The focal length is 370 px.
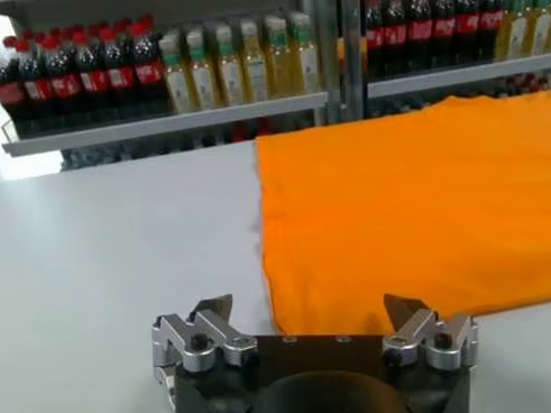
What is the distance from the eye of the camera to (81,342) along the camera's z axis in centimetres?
25.5

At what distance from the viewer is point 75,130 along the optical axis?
1.005 meters

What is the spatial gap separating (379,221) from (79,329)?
25.3 centimetres

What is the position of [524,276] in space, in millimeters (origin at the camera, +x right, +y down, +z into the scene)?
(172, 48, 248)

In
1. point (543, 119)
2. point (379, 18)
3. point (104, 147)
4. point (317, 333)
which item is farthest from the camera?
point (104, 147)

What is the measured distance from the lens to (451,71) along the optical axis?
1.056 m

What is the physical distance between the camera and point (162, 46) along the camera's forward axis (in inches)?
38.07

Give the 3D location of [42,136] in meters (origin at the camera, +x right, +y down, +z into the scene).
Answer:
(-0.622, -0.186, 1.002)

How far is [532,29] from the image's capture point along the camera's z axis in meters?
1.054

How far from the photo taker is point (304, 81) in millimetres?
1038

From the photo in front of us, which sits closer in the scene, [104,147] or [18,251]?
[18,251]

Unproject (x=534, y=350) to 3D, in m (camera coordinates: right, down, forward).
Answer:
(0.149, 0.083, 0.205)

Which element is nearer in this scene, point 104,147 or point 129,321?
point 129,321

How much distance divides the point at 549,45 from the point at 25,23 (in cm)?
161.7

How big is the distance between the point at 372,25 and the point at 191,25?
1.873 ft

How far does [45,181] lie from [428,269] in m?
0.490

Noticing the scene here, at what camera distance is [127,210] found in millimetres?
409

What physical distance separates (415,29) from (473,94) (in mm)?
451

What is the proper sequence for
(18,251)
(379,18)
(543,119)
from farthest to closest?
(379,18)
(543,119)
(18,251)

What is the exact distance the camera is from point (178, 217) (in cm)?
38.3

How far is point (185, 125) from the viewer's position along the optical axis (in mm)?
1030

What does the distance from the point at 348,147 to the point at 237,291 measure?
27.0 centimetres

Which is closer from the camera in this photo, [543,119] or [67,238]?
[67,238]
